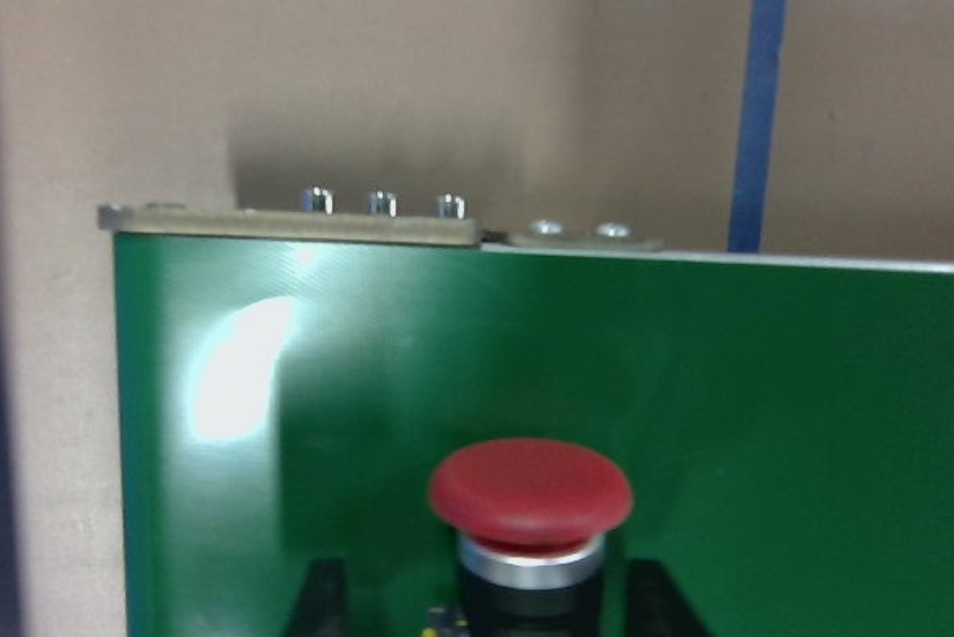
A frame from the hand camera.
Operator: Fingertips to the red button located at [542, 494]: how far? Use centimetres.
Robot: 3.4 centimetres
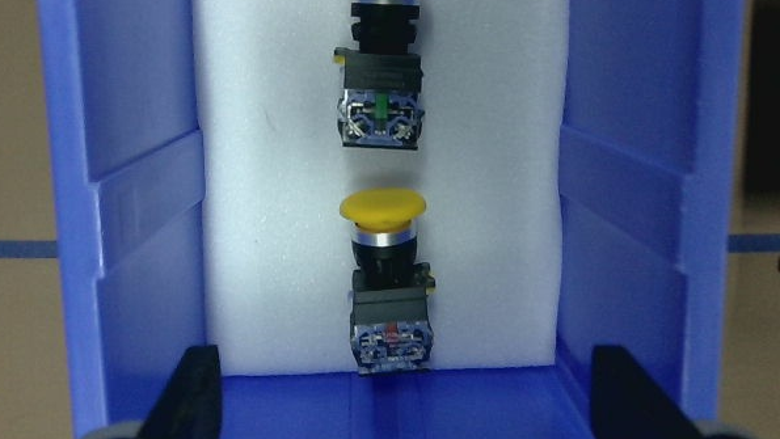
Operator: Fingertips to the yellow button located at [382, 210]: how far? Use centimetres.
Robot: 10.4 centimetres
